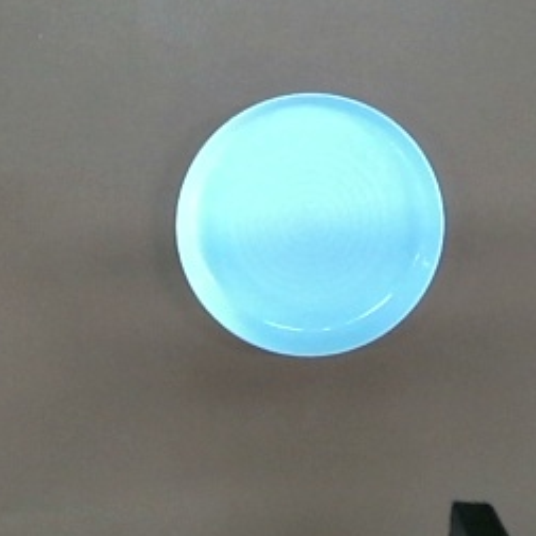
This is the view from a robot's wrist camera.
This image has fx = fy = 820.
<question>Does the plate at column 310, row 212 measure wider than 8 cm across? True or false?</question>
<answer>true</answer>
